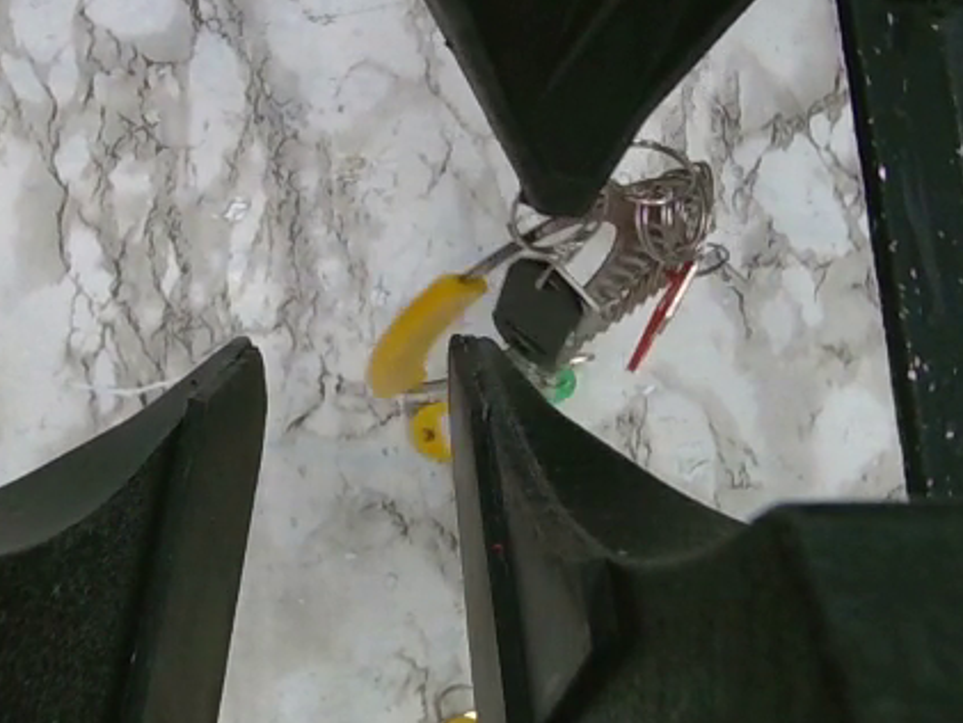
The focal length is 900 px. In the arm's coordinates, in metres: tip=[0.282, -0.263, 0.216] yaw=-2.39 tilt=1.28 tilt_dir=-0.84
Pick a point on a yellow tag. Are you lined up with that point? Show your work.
Yellow tag: at (399, 360)
Where the gripper would land if it went straight down: (343, 507)
Error right in the picture ≈ 0.013 m
Error up in the picture ≈ 0.023 m
Picture right, in the arm's axes = (cos(yaw), sin(yaw)) = (cos(-2.39), sin(-2.39)) = (-0.731, -0.683)
Picture up, in the arm's axes = (-sin(yaw), cos(yaw)) = (0.683, -0.731)
Move = error right * picture right + error up * picture up = 0.013 * (-0.731, -0.683) + 0.023 * (0.683, -0.731) = (0.006, -0.026) m
Target = tip + move = (0.282, -0.263) + (0.006, -0.026) = (0.288, -0.289) m
Distance to move = sqrt(0.006^2 + (-0.026)^2) = 0.027 m
Lined up (within 0.02 m)? 0.027 >= 0.02, so no
